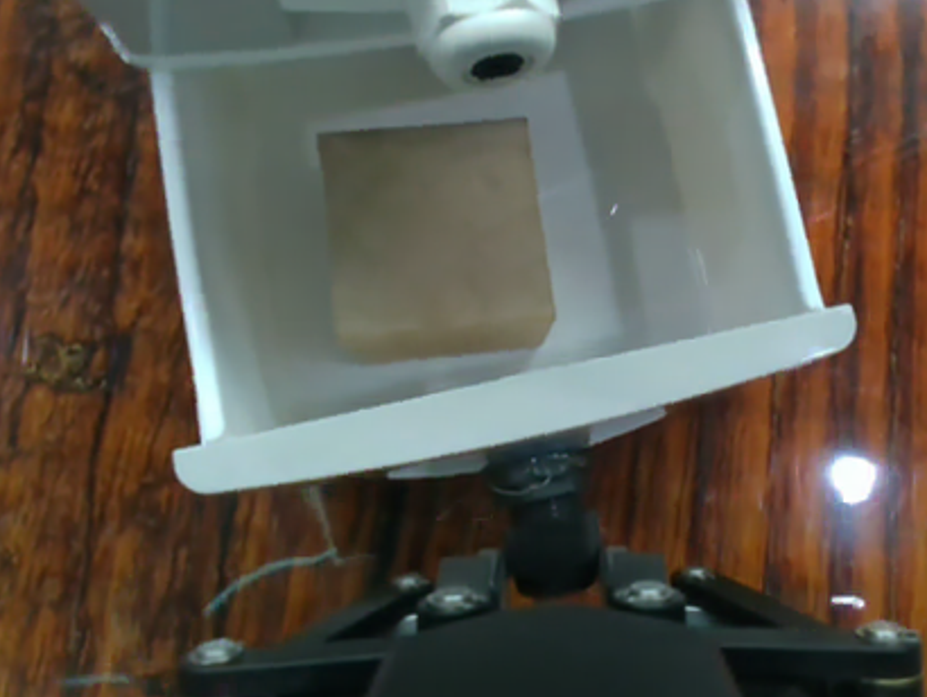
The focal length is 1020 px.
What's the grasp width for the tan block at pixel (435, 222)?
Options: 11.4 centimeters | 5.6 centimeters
5.6 centimeters
